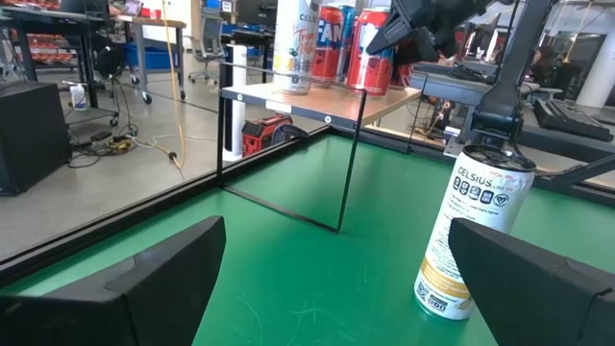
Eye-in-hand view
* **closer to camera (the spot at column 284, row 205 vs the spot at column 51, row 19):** The spot at column 284, row 205
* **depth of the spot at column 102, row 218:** 0.34 m
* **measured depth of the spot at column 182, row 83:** 4.20 m
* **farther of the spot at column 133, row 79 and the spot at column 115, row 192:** The spot at column 133, row 79
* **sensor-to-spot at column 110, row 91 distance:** 3.80 m
